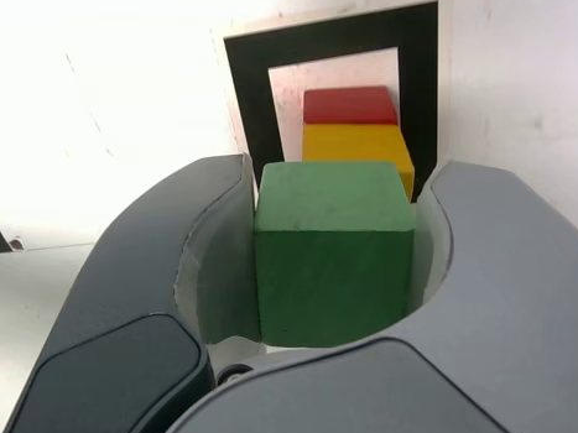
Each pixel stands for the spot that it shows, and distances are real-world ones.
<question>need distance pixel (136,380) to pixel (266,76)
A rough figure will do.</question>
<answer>That's roughly 191 mm.</answer>
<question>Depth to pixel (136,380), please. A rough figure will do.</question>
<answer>66 mm from the camera.</answer>
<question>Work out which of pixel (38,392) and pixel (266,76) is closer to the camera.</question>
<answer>I'd say pixel (38,392).</answer>
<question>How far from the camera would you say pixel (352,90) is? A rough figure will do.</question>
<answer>Depth: 233 mm.</answer>
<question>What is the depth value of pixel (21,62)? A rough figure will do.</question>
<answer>About 231 mm from the camera.</answer>
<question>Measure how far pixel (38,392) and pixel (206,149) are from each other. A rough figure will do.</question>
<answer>Roughly 202 mm.</answer>
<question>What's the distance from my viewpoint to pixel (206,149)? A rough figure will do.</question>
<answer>257 mm, roughly.</answer>
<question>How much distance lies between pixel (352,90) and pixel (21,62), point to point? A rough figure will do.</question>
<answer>About 165 mm.</answer>
